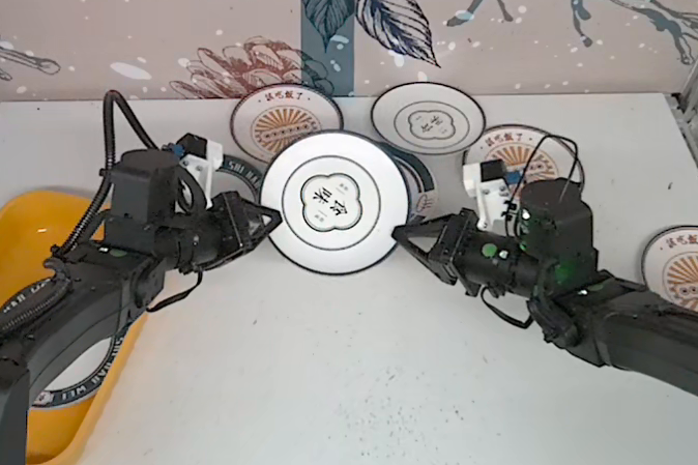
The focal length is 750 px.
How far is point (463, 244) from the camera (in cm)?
78.5
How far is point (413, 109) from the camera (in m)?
1.214
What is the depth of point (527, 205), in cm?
71.3
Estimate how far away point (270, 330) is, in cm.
96.7
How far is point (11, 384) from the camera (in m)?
0.467
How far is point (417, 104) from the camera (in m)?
1.221
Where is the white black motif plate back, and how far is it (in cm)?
(417, 117), 119.9 cm
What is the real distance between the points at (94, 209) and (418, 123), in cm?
61.9
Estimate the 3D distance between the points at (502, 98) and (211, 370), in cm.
63.6
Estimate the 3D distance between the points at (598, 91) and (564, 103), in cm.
6.3
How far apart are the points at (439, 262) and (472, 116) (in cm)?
46.6
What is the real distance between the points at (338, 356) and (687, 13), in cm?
74.4
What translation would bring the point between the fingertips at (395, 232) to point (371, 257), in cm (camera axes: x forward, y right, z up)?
-0.9, -2.9, -2.8
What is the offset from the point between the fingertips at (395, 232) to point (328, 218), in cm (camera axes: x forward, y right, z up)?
1.3, -7.6, 1.6
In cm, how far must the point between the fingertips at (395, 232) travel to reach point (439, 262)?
9.7
